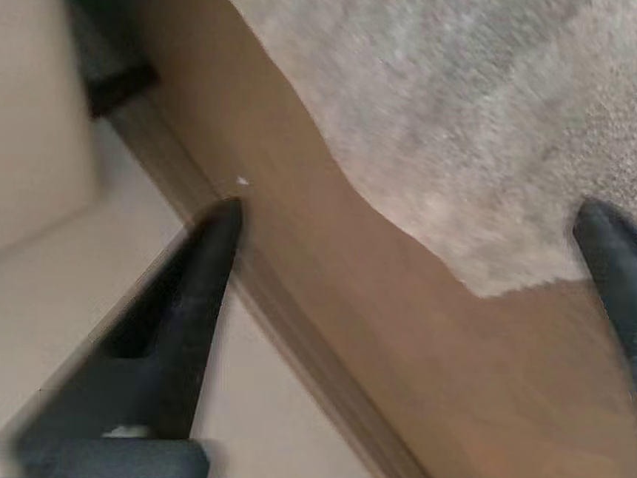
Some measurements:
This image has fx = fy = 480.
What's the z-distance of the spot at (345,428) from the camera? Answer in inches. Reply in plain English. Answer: Looks like 31.4 inches.
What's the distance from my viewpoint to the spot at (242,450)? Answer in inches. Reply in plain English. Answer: Approximately 29.7 inches.
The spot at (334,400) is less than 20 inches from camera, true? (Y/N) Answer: N.
